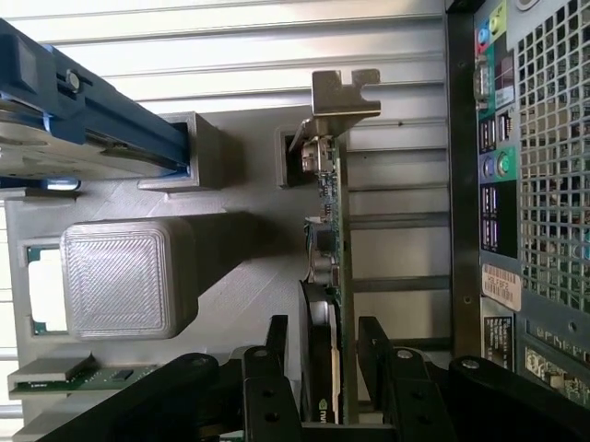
- Compare the depth of the spot at pixel x=551, y=234 and the spot at pixel x=286, y=43; which is closer to the camera?
- The spot at pixel x=551, y=234, it seems.
- Can you see whether the spot at pixel x=255, y=195 or the spot at pixel x=527, y=293 is farther from the camera?
- Looks like the spot at pixel x=255, y=195.
- For this image, is the spot at pixel x=255, y=236 less than 0.14 metres away from the camera? True or false?
- false
- Give me the range from the camera to the spot at pixel x=162, y=142.
- It's 0.159 metres away.
- distance the spot at pixel x=255, y=195 and the spot at pixel x=162, y=142
- Approximately 0.074 metres.
- how far away is the spot at pixel x=190, y=166 from the camera in this shot
- It's roughly 0.186 metres from the lens.
